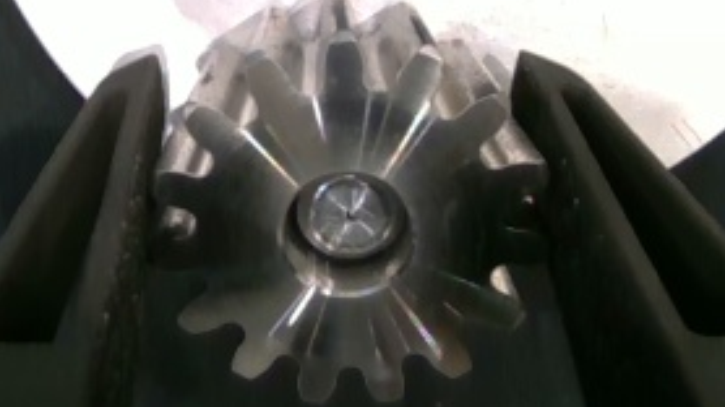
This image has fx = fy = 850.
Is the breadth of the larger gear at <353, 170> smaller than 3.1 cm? no
